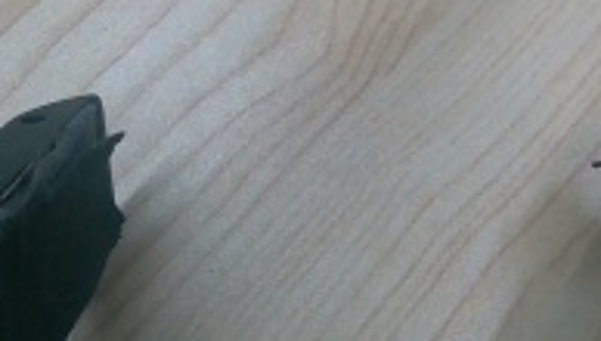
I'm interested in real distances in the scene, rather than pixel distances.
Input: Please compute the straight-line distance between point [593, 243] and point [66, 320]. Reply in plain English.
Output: Best guess: 3.0 inches.
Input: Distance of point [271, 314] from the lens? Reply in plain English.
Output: Looks like 3.9 inches.
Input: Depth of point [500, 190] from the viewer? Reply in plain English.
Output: It's 4.1 inches away.
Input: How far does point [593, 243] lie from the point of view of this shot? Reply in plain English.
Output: It's 4.0 inches away.
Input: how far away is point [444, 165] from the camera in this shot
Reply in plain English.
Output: I'd say 4.2 inches.
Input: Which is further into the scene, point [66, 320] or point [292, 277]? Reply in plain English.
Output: I'd go with point [292, 277].
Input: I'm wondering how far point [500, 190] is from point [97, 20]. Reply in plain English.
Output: The distance is about 2.9 inches.
